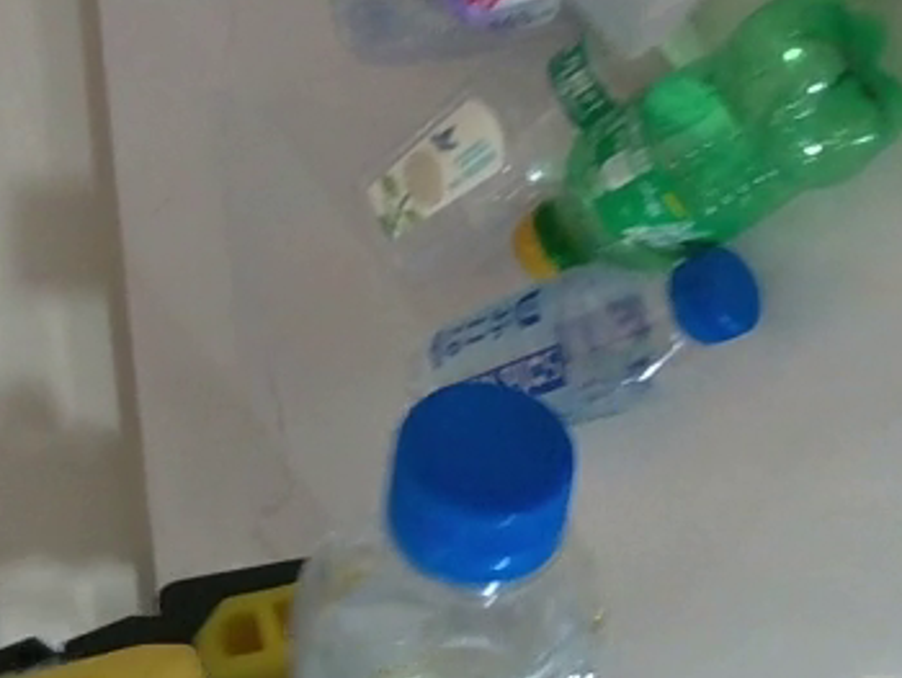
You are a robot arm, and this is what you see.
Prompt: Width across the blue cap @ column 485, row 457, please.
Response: Around 0.027 m

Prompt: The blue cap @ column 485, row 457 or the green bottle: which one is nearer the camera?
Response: The blue cap

